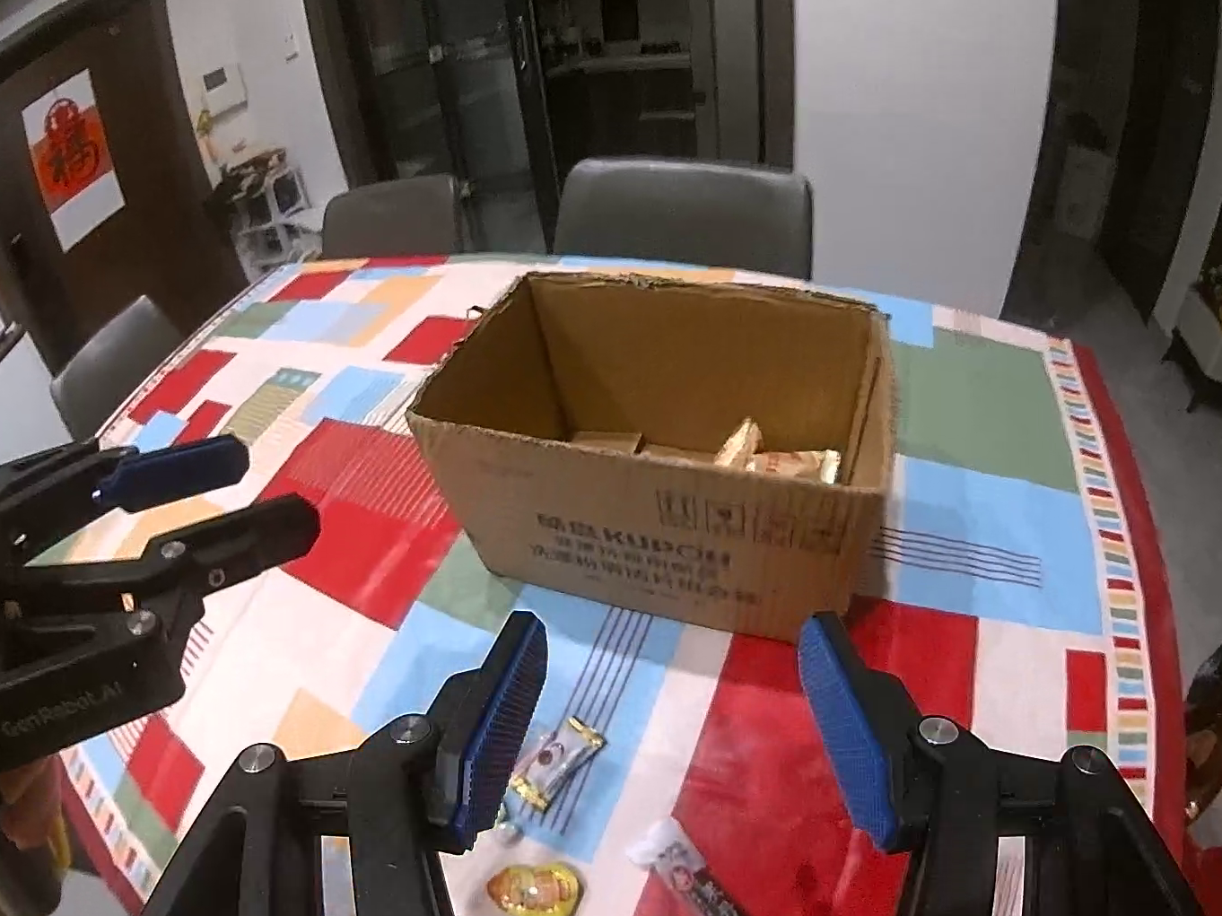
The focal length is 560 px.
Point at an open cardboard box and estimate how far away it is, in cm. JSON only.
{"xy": [665, 545], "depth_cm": 26.9}
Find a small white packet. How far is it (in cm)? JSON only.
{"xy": [562, 762], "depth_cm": 27.0}
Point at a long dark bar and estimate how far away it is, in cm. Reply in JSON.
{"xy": [718, 900], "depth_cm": 21.0}
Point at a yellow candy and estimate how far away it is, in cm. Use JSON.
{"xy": [536, 891], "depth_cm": 21.3}
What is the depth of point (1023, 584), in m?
0.329
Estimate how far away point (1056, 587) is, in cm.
32.4
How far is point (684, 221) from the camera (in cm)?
68.8
